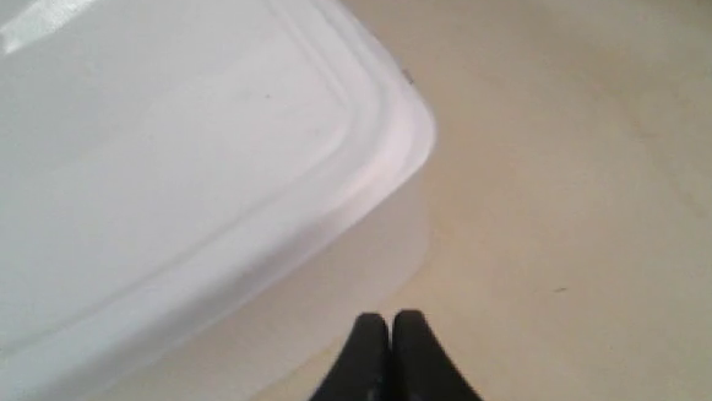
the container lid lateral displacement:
left: 6.9 cm
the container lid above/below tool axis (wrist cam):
up: 1.7 cm
